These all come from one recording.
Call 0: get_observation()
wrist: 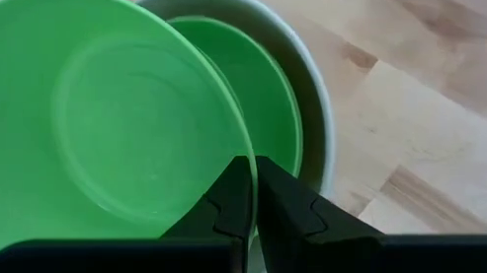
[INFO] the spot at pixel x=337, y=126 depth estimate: 19.7 cm.
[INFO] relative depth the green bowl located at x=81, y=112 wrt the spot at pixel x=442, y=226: -3.8 cm.
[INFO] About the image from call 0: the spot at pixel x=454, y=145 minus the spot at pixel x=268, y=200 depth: 9.3 cm.
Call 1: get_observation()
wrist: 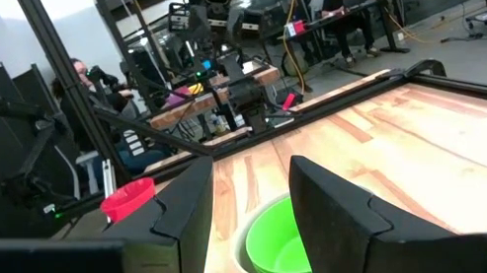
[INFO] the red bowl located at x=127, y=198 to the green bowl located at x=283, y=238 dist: 43.9 cm.
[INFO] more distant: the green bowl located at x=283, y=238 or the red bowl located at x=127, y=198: The red bowl.
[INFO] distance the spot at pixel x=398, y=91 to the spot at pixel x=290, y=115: 24.4 cm.
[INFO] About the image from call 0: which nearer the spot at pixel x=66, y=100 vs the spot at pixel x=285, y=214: The spot at pixel x=285, y=214.
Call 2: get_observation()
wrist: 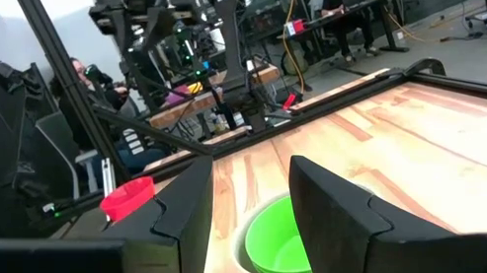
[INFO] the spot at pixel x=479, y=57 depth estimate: 296.9 cm.
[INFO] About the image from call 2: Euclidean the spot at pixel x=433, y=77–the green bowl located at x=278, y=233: 54.1 cm.
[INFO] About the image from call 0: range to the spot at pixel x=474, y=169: 17.4 cm.
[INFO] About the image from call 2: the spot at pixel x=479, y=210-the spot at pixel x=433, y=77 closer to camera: The spot at pixel x=479, y=210.
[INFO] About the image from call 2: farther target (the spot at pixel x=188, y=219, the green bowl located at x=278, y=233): The green bowl located at x=278, y=233.
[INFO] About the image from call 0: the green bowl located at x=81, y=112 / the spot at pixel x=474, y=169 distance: 19.9 cm.
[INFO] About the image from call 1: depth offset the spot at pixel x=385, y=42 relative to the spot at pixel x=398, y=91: 353.5 cm.
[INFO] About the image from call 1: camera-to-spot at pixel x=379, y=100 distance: 73.5 cm.
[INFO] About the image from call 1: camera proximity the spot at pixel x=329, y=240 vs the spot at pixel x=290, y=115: The spot at pixel x=329, y=240.
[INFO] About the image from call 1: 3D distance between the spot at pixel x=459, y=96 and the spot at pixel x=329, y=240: 63.6 cm.
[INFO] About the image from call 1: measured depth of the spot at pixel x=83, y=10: 340.8 cm.
